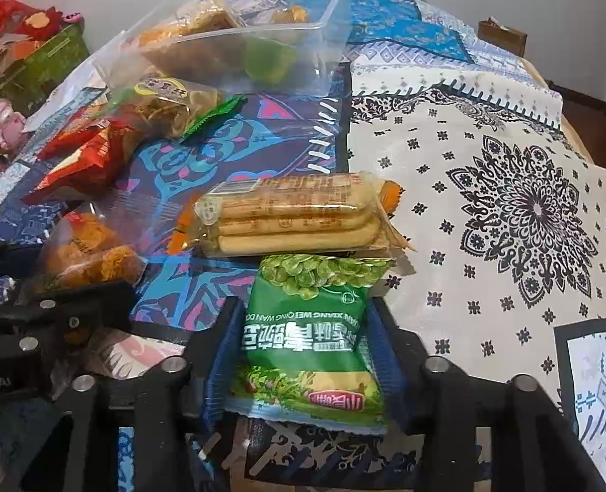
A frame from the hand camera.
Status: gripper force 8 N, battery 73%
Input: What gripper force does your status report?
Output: My status reports a gripper force of 8 N.
Input: Guess how far pixel <378, 257> is from the lens. I need it in inches. Answer in JSON.
Output: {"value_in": 4.9}
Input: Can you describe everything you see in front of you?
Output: I see a table covered with a patterned cloth, with several packaged snacks on it, including a green packet between my gripper fingers and a clear wrapper of pale, stick-shaped food behind it. Further back are a red packet, other wrapped snacks and a clear plastic container with more items inside. Part of another black mechanical device shows at the left edge.
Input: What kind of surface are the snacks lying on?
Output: They are lying on a table covered with a colourful patchwork-style patterned cloth.
Input: Length of the straight line joining the patchwork cloth at <513, 199> and pixel <434, 170> (inches)? Answer in JSON.
Output: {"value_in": 1.8}
Input: Camera distance of the glossy green pea packet at <311, 340> (inches)? Answer in JSON.
Output: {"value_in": 3.9}
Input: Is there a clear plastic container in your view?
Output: Yes, near the top.
Input: camera to the patchwork cloth at <513, 199> distance pls
I need it in inches. Answer in JSON.
Output: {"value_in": 5.3}
